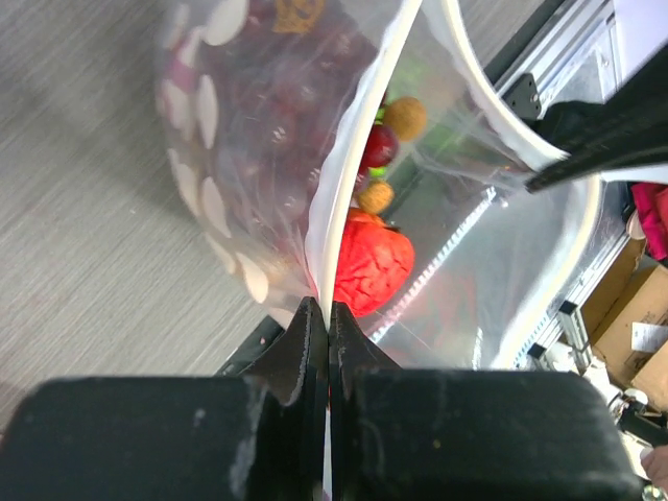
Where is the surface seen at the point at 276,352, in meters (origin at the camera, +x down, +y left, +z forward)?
(0.022, 0.013, 0.091)

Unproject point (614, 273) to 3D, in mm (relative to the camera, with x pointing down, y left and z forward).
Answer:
(65, -853, 1240)

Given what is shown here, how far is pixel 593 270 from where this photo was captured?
88.8cm

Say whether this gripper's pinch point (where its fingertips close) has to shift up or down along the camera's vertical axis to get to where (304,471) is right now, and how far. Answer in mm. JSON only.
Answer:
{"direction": "down", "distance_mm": 17}

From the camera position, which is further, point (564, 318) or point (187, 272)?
point (564, 318)

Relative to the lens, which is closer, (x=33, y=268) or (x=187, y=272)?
(x=33, y=268)

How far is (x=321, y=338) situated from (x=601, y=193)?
0.86 meters

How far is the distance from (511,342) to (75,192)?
316 mm

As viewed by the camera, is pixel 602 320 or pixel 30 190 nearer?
pixel 30 190

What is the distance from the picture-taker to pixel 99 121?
303 mm

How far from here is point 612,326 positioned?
1.18 m

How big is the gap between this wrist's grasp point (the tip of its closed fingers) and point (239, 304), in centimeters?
28.8

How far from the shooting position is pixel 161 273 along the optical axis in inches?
14.33

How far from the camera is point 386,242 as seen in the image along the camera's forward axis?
0.794 ft

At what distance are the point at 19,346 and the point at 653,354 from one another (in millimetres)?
1439

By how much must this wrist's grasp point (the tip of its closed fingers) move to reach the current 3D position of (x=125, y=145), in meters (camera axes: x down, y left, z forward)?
(-0.102, 0.160, 0.168)

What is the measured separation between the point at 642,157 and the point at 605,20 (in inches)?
25.79

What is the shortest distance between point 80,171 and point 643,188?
36.13 inches

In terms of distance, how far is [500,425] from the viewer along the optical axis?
1.25 inches

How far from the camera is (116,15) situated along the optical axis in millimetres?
289

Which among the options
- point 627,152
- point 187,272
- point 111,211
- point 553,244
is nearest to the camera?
point 627,152

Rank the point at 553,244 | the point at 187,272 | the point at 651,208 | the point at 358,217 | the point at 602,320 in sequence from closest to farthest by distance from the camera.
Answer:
the point at 553,244 < the point at 358,217 < the point at 187,272 < the point at 651,208 < the point at 602,320

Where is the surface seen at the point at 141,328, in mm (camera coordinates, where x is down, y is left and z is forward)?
(68, 175, 369)

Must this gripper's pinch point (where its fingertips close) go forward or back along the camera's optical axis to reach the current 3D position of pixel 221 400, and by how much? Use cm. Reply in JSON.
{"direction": "back", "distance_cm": 11.7}

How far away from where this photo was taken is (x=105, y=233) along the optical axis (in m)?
0.33

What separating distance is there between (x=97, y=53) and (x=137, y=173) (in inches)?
3.47

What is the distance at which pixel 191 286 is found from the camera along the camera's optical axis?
1.260 feet
